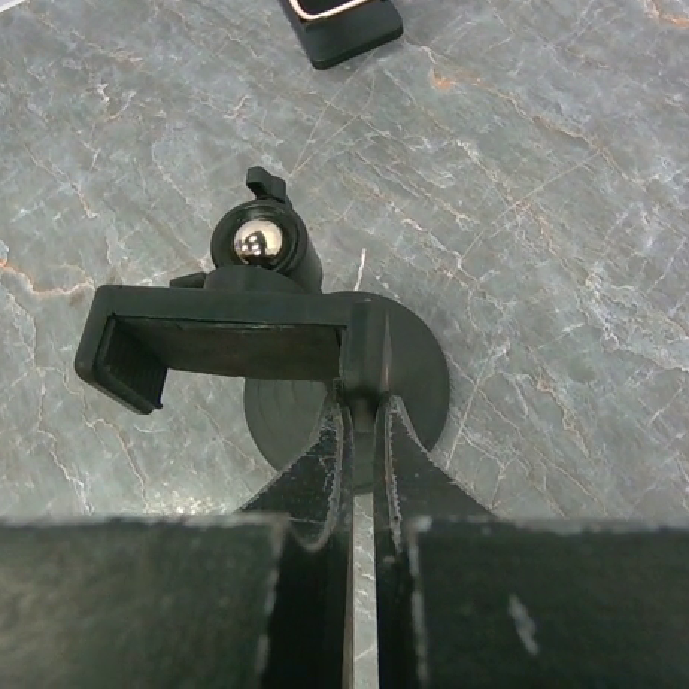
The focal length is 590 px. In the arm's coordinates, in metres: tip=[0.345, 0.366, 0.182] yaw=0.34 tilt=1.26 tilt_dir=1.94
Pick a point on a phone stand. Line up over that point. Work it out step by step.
Phone stand: at (357, 32)
Spot straight below the gripper: (368, 413)
Offset right in the picture ≈ -0.023 m
Offset up in the picture ≈ 0.308 m
Picture right, in the arm's axes = (cos(yaw), sin(yaw)) = (cos(0.34), sin(0.34)) = (0.943, 0.333)
Picture up, in the arm's axes = (-sin(yaw), cos(yaw)) = (-0.333, 0.943)
Move = offset right × picture right + offset up × picture up = -0.023 × (0.943, 0.333) + 0.308 × (-0.333, 0.943) = (-0.124, 0.283) m
Target = tip + move = (0.345, 0.366) + (-0.124, 0.283) = (0.221, 0.649) m
Distance to move = √((-0.124)² + 0.283²) = 0.309 m
Lined up to begin with (within 0.02 m)? 0.309 ≥ 0.02, so no
